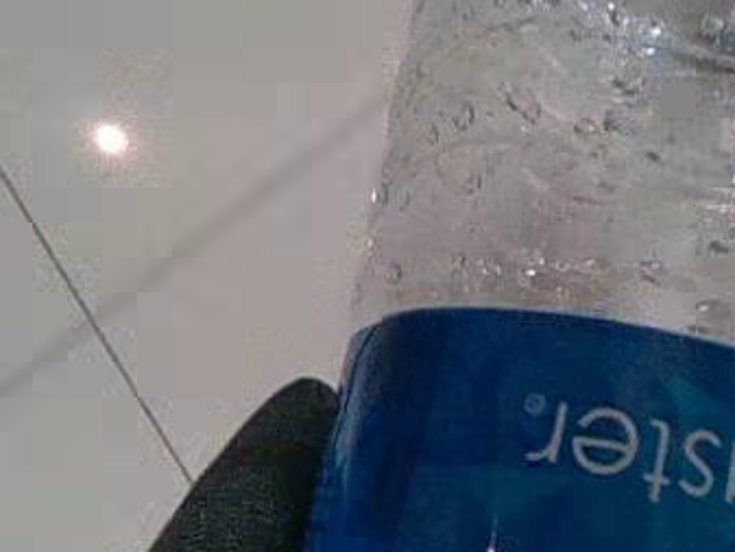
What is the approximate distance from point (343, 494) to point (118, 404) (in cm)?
64.8

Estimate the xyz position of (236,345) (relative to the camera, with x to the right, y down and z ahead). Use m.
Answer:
(-0.095, 0.052, 0.666)

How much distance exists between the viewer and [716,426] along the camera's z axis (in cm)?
6.5

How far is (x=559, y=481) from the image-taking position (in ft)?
0.209

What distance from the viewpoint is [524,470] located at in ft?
0.212

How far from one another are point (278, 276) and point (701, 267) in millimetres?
595

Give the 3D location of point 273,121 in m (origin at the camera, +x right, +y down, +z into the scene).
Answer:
(-0.067, -0.113, 0.679)

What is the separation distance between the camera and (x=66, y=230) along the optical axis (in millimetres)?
717

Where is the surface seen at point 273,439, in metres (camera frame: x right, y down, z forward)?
(-0.009, 0.016, 0.087)

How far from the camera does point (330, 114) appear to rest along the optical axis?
2.189 ft

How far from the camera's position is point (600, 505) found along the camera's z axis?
0.206 ft

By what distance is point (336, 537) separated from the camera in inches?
2.78

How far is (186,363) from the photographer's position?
0.676m

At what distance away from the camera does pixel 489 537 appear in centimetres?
6.5

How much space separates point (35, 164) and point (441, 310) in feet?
2.341

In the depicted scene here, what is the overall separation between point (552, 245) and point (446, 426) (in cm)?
2.1

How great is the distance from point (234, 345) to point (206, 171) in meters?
0.133
